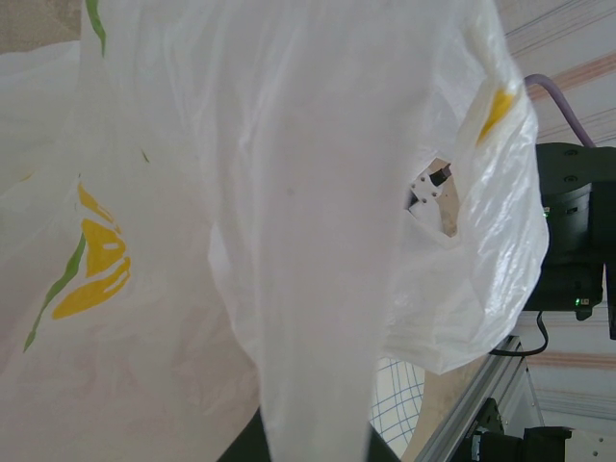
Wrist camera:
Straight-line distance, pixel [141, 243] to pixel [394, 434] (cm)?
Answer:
35.9
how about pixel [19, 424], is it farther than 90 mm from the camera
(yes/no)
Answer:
Yes.
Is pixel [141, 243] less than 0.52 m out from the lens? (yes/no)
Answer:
Yes.
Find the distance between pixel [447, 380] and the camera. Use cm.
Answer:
55.3
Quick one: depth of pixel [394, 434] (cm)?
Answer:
43.7
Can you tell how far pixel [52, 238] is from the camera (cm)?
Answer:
24.8
